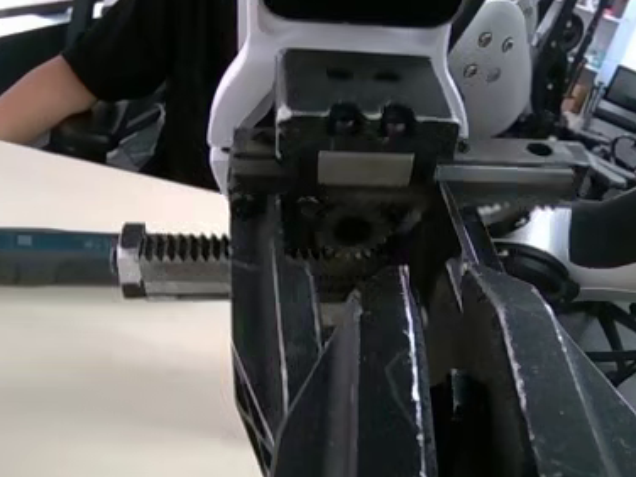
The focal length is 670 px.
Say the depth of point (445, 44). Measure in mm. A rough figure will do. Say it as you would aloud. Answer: one hundred thirty-nine millimetres
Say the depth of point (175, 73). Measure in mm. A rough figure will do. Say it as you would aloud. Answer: one thousand one millimetres
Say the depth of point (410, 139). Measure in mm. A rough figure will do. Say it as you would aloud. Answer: one hundred twenty-four millimetres
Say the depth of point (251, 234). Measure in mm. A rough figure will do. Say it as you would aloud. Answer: one hundred twenty-seven millimetres
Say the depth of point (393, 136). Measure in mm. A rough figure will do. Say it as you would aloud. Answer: one hundred twenty-three millimetres
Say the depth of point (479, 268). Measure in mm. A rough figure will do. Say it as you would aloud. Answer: eighty-seven millimetres
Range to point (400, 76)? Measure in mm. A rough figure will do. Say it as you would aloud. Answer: one hundred thirty-two millimetres
